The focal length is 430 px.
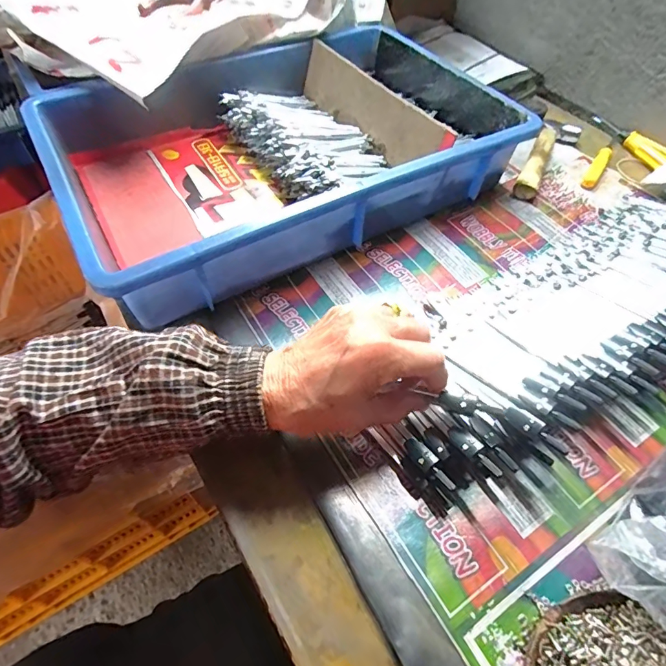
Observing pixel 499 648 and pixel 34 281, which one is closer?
pixel 499 648

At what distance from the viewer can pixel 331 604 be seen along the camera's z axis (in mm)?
248

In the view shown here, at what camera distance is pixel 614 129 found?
1.783 feet

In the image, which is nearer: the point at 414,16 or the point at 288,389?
the point at 288,389

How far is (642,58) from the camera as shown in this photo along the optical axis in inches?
19.53

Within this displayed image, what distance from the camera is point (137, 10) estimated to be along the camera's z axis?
0.484 m

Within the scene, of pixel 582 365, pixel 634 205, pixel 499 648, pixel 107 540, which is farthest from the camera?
pixel 107 540

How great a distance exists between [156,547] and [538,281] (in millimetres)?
831

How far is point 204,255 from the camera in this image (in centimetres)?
30.9

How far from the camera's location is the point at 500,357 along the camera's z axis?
31.5 centimetres

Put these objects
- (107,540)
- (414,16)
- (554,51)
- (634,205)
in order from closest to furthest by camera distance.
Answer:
(634,205) → (554,51) → (414,16) → (107,540)

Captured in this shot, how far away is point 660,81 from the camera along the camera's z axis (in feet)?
1.621

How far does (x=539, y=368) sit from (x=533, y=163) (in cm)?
29.4

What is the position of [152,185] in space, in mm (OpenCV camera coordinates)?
(-192, -156, 458)

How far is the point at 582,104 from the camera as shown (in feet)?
1.882

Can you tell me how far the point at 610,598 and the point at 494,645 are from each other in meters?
0.071

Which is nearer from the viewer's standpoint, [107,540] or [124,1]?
[124,1]

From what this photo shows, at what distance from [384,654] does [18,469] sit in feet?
0.735

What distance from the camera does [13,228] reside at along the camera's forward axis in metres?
0.618

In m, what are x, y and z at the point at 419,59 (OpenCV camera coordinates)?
(0.101, -0.318, 0.502)

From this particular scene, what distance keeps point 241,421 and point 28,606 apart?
784 millimetres

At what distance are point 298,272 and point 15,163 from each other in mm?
641

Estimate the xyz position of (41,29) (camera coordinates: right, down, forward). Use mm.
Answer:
(-302, -314, 446)
